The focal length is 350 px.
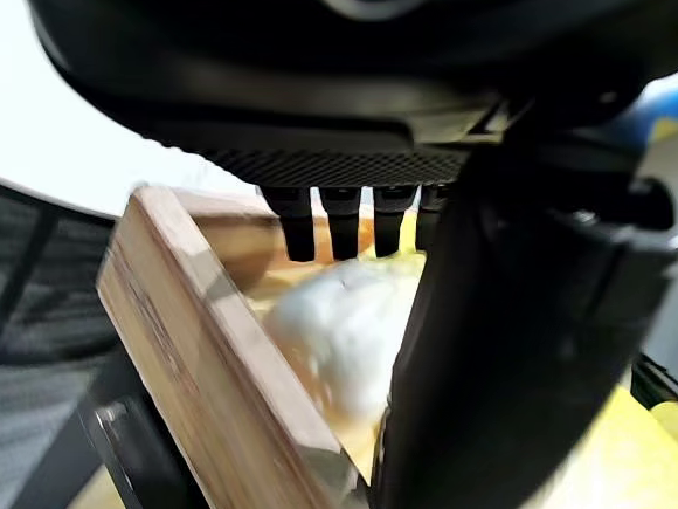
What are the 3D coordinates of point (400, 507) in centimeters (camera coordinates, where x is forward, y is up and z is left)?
(7.4, -5.5, -1.3)

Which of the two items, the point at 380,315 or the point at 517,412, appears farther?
the point at 380,315

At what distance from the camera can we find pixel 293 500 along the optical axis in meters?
0.102

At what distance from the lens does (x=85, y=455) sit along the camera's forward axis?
6.99 inches

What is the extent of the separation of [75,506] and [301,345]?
16.6 cm

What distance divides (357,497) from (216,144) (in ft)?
0.322

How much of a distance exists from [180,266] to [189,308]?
1.5cm

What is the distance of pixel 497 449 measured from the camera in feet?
0.191

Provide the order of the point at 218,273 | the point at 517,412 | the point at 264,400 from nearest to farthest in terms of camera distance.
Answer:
the point at 517,412 < the point at 264,400 < the point at 218,273

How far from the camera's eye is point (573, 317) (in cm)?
4.6

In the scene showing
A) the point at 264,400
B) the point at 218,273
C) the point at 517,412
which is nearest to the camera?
the point at 517,412

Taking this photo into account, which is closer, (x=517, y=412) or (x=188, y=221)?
(x=517, y=412)

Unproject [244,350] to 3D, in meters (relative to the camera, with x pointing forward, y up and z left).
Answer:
(0.114, -0.031, 0.030)

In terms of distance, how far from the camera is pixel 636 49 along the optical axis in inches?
1.65

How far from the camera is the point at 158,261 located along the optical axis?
0.444 feet

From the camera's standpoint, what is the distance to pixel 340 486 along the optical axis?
0.098 metres

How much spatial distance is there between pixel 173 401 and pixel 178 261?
52mm

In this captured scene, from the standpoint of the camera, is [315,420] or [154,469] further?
[154,469]

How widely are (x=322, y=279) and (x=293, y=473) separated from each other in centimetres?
7.4

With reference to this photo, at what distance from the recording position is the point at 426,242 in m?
0.162

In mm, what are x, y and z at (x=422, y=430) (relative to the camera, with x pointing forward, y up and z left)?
(62, -32, -15)

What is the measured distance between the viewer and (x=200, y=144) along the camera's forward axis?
72 mm
